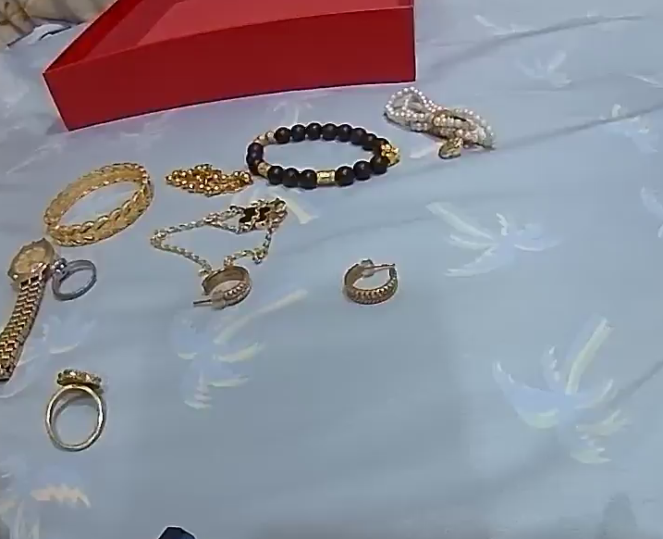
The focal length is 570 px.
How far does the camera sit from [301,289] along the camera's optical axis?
0.195 meters

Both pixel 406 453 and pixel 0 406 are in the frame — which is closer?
pixel 406 453

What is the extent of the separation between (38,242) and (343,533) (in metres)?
0.193

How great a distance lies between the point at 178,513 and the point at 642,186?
219 millimetres

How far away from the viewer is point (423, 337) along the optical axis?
0.558ft

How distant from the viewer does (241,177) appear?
0.261m

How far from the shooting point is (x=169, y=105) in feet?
1.157

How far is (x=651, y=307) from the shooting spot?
0.546 feet

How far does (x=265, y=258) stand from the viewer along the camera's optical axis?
0.212 m

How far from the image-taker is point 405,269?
0.641 ft

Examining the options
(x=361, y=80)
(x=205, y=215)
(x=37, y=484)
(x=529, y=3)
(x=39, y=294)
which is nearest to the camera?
(x=37, y=484)

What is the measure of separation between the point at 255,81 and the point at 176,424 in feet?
0.791

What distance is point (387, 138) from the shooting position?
0.277 metres

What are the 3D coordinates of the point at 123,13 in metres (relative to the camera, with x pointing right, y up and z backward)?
(-0.184, 0.223, -0.436)

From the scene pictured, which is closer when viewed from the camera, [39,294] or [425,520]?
[425,520]

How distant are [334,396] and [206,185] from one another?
0.142 metres

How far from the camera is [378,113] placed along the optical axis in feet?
0.989

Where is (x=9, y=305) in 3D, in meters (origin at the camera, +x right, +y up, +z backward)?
(-0.140, -0.009, -0.220)

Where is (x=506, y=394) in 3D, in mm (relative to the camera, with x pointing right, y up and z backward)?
(47, -33, -148)

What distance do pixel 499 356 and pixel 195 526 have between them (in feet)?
0.318

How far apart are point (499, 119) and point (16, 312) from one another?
244 mm

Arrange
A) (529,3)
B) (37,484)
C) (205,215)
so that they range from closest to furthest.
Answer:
1. (37,484)
2. (205,215)
3. (529,3)

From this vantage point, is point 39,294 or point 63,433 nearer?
point 63,433
